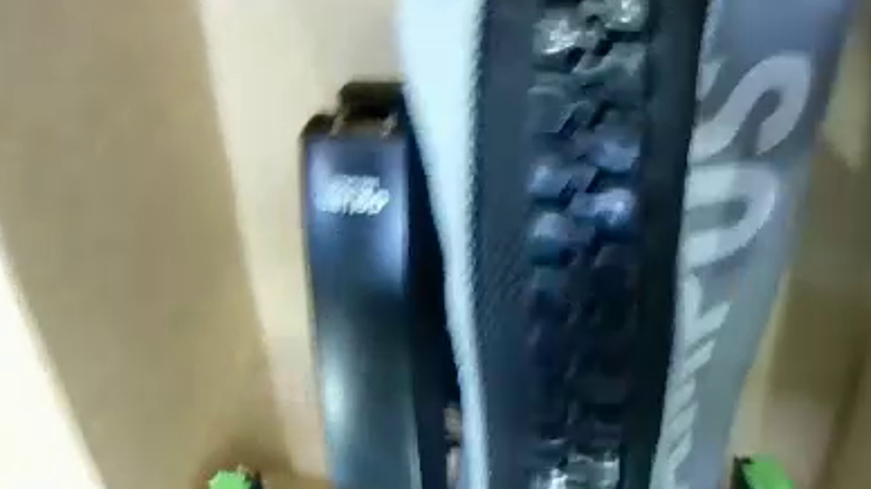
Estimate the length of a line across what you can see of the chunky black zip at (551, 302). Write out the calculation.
Physical size ≈ 2.7 cm
Edges: (476, 292), (672, 318)
Apparent size = √((672 − 476)² + (318 − 292)²) = 198 px
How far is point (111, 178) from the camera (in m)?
0.19
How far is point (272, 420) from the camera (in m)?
0.28
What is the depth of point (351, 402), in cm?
18.5
